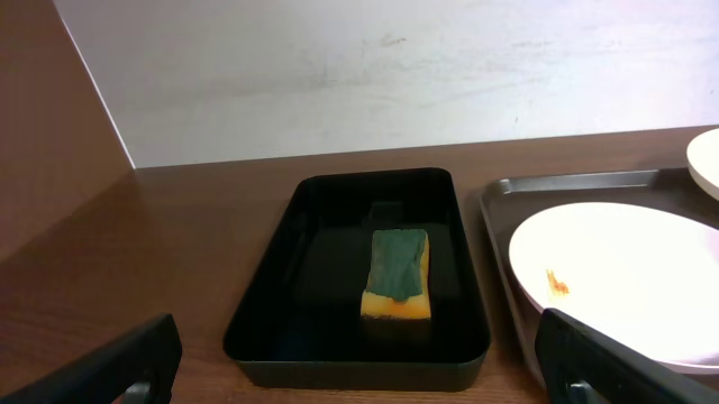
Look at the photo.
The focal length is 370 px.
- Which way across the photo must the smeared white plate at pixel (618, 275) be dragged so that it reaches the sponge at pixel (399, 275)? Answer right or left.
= left
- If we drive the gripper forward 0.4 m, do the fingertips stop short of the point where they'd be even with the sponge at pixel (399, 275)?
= no
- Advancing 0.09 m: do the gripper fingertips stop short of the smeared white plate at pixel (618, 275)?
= yes
